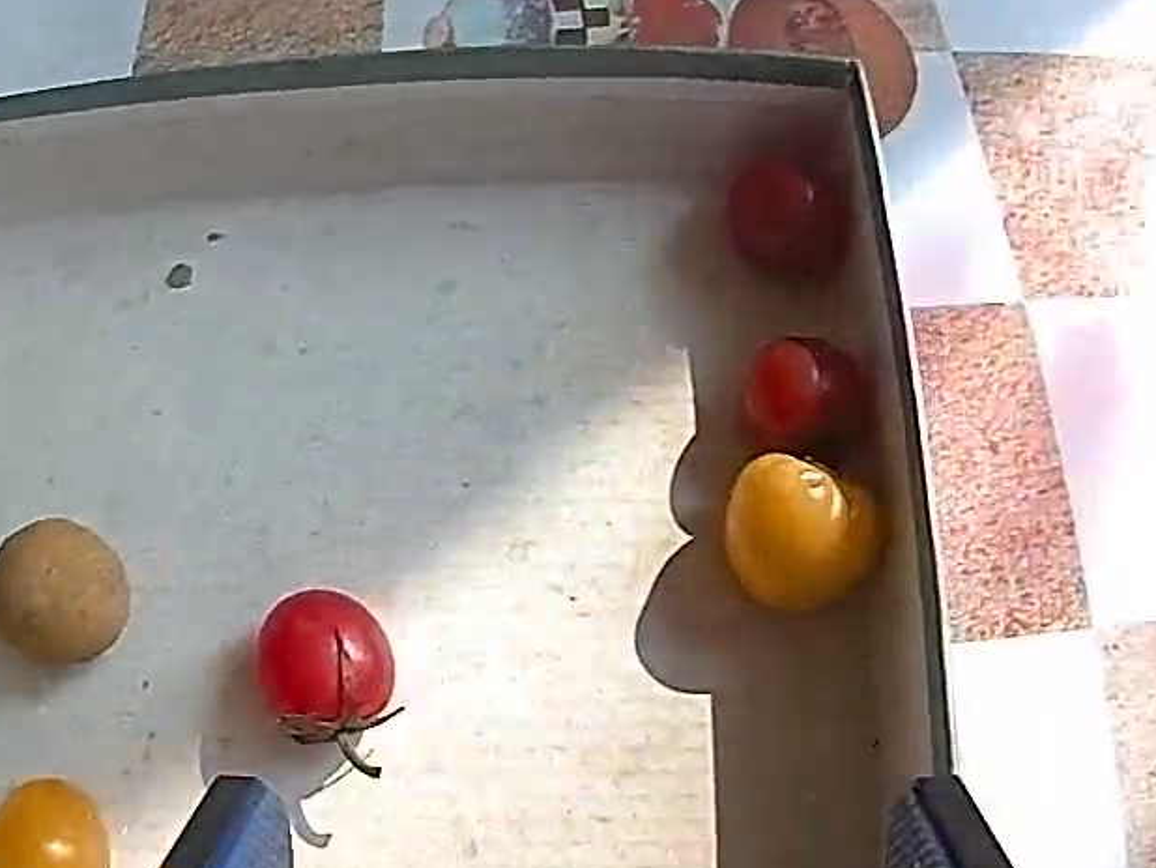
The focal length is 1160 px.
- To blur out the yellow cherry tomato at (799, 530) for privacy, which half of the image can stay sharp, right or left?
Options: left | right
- left
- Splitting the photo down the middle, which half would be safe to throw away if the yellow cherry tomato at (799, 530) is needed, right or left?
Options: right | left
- left
